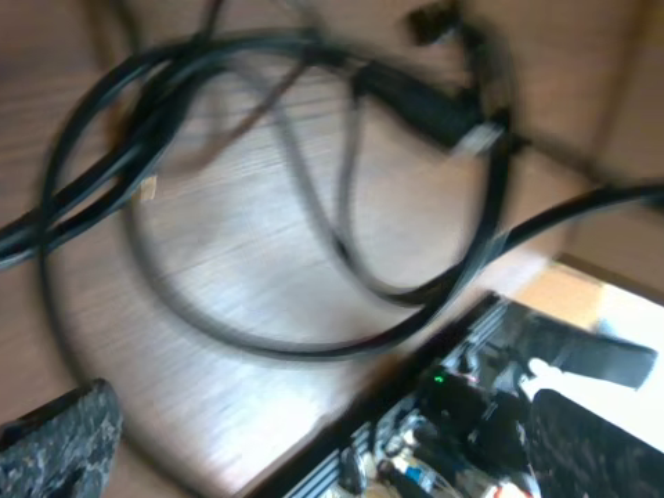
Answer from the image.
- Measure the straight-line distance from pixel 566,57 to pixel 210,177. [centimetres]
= 47.0
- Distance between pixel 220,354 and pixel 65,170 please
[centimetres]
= 15.4
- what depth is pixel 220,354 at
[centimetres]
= 29.4
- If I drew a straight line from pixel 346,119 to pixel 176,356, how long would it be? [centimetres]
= 18.2
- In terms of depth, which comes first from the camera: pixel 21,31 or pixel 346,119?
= pixel 21,31
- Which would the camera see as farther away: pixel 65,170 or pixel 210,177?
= pixel 210,177
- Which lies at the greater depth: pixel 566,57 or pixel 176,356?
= pixel 566,57
